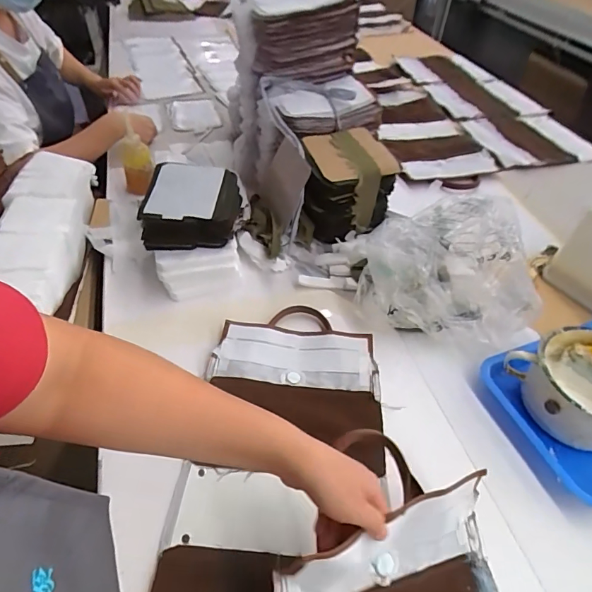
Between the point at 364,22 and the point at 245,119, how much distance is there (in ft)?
3.634

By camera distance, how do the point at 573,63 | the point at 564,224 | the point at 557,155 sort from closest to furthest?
the point at 564,224, the point at 557,155, the point at 573,63

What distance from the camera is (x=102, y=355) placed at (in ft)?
1.047

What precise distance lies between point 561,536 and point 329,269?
495mm

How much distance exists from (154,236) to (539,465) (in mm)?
637

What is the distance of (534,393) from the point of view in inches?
22.52

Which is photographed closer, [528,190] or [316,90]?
[316,90]

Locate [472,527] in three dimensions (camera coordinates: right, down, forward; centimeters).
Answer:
(19.5, 25.6, 47.1)

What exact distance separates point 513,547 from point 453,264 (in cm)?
43.4

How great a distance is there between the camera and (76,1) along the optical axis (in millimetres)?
1888

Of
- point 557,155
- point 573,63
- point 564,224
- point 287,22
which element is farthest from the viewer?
point 573,63

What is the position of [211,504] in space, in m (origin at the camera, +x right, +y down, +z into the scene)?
(-0.099, 0.244, 0.499)

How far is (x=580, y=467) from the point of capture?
0.553 m

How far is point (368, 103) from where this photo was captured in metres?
0.784

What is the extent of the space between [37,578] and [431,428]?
48.9 cm

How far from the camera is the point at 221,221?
26.81 inches

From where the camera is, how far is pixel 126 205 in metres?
0.916

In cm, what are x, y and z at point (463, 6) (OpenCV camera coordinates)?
(87.3, -150.8, 221.7)

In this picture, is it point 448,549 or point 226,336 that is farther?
point 226,336

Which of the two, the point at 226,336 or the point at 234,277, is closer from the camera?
the point at 226,336

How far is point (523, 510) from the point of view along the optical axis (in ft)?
1.629

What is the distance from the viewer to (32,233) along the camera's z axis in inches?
26.30

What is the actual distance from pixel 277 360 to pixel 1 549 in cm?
48.1
